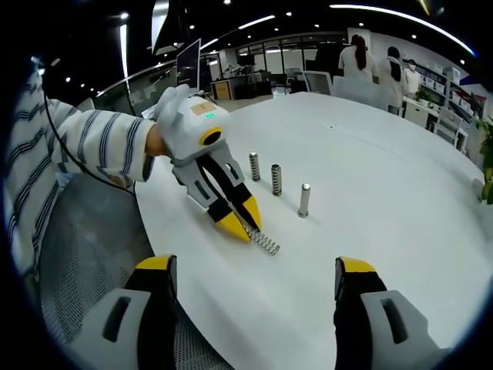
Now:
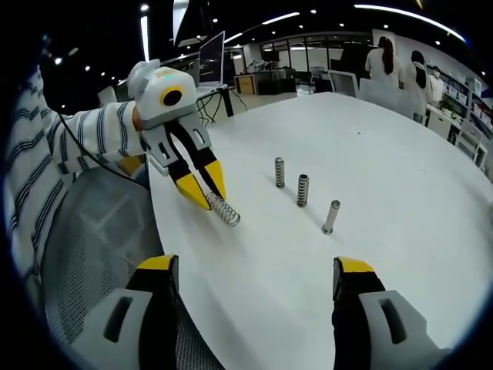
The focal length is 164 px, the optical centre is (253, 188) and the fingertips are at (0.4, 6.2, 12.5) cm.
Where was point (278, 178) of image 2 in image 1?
[254, 172]
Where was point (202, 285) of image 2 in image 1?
[198, 285]
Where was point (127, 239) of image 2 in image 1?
[118, 240]
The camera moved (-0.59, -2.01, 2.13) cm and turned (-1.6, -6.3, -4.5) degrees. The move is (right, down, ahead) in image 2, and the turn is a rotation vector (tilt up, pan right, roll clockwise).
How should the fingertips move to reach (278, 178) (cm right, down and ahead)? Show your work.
Match in image 1: (254, 172)
Lens distortion: small
With the camera's turn undone = (254, 172) rotated by (1.6, 6.3, 4.5) degrees = (274, 168)
Disparity in y = 168 - 178 = -10 px
Pixels from centre = 168 - 188 = -20 px
Depth = (focal length * move down - pixels from centre * move ahead) / disparity = (164 * (-2.01) - (-20) * 2.13) / (-10) = (-329.64 - (-42.6)) / (-10) = -287.04 / (-10) = 28.7 cm
Right of the camera = (x - centre x) * depth / focal length = (278 - 253) * 28.7 / 164 = 4.4 cm
Down from the camera = (y - centre y) * depth / focal length = (178 - 188) * 28.7 / 164 = -1.8 cm
From the fingertips = (right, down, depth) - fingertips = (4.4, -1.8, 28.7) - (0.4, 6.2, 12.5) = (4.0, -8.0, 16.2) cm
Is that point where the fingertips would close? no
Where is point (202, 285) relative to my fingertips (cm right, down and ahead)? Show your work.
Match in image 1: (198, 285)
Lens distortion: too large to triangulate
Depth by eye ~ 18.1 cm
Right of the camera ~ -6.7 cm
Down from the camera ~ 12.8 cm
From the fingertips = (right, down, depth) - fingertips = (-6.7, 12.8, 18.1) - (0.4, 6.2, 12.5) = (-7.1, 6.6, 5.6) cm
Is that point where the fingertips would close? no
